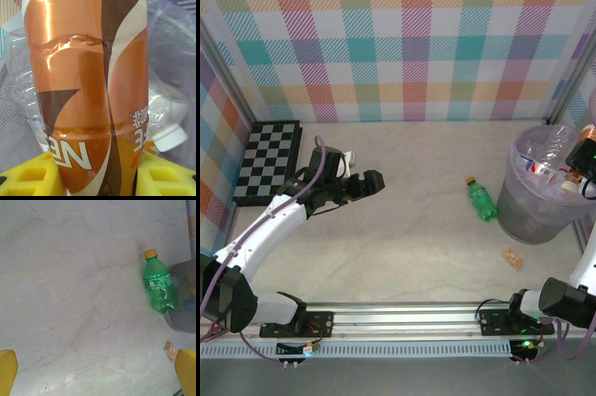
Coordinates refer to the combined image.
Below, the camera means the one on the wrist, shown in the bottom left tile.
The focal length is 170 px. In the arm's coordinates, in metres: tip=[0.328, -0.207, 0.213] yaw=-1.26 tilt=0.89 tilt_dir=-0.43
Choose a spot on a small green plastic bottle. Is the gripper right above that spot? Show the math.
Small green plastic bottle: pixel (159, 285)
Going straight down, the gripper lands at: (7, 335)
Offset right in the image: about 0.308 m
Offset up in the image: about 0.102 m
Image right, in the arm's axes = (cos(yaw), sin(yaw)) = (cos(-1.26), sin(-1.26)) = (0.306, -0.952)
Image up, in the arm's axes = (-sin(yaw), cos(yaw)) = (0.952, 0.306)
Move = offset right * image right + offset up * image up = 0.308 * (0.306, -0.952) + 0.102 * (0.952, 0.306) = (0.191, -0.262) m
New position = tip + move = (0.328, -0.207) + (0.191, -0.262) = (0.519, -0.469) m
Distance to move = sqrt(0.191^2 + (-0.262)^2) = 0.324 m
Lined up (within 0.02 m)? 0.324 >= 0.02, so no
